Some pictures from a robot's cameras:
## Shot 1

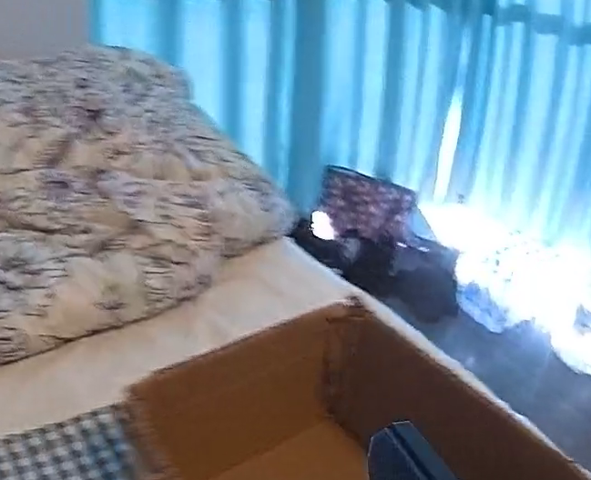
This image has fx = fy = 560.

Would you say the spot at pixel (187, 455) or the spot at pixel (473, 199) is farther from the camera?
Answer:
spot at pixel (473, 199)
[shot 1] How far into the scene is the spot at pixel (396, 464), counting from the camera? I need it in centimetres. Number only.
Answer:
10.3
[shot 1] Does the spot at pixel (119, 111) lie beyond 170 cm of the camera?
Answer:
nope
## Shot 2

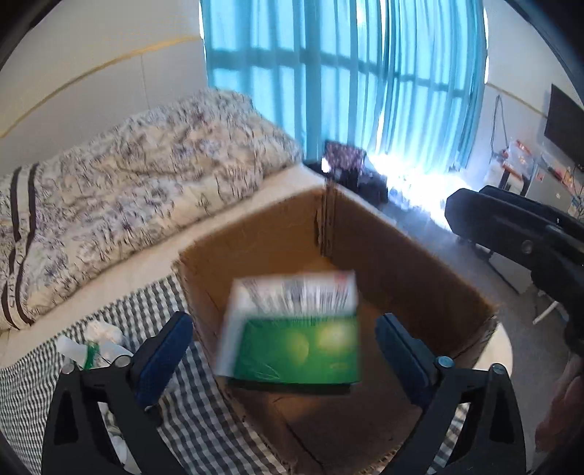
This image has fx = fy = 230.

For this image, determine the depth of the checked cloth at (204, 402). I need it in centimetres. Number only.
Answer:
24.2
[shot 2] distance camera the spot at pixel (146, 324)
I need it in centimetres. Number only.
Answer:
32.6
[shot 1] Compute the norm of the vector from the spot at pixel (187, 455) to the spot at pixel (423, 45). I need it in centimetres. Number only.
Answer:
202.5
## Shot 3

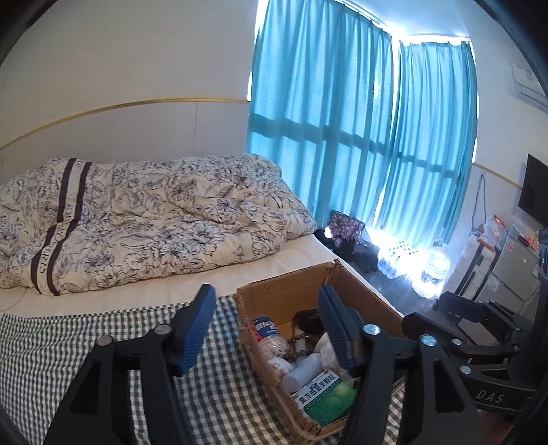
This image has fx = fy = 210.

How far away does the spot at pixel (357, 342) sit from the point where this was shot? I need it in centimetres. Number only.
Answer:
7.1
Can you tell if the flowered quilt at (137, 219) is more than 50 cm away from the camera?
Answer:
yep
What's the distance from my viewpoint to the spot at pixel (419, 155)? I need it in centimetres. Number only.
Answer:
159.7
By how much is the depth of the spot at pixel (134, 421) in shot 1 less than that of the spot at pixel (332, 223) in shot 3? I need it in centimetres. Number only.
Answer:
167.1
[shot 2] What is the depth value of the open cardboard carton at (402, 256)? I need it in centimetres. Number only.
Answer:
23.7
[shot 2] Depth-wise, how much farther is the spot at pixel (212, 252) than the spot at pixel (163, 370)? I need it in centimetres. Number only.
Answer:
18.2
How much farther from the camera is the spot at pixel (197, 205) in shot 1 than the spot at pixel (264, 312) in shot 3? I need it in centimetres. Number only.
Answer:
30.8
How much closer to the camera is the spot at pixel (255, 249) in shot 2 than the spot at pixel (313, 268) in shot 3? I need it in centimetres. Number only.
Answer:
11.0
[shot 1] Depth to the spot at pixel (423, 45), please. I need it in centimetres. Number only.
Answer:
212.2
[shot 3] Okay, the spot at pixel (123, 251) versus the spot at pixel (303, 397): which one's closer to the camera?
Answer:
spot at pixel (303, 397)
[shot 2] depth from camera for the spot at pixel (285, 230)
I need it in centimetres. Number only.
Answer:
30.8
